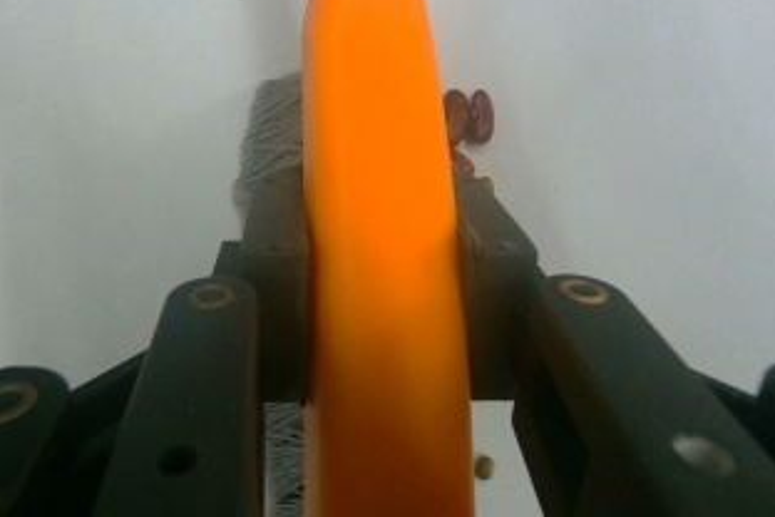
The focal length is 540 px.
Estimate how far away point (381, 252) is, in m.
0.077
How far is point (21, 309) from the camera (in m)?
0.139
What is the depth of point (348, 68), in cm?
8.1
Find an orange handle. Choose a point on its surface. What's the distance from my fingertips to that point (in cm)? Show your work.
Where the fingertips would meet: at (367, 250), depth ≈ 11.2 cm
Orange handle: at (388, 423), depth ≈ 7.0 cm
Forward = object depth - fingertip depth = 7.0 - 11.2 = -4.2 cm
Right of the fingertips ≈ 0.0 cm
Down from the fingertips ≈ 2.0 cm
Total distance = sqrt(forward^2 + right^2 + down^2) = sqrt((-4.2)^2 + 0.0^2 + 2.0^2) = 4.7 cm
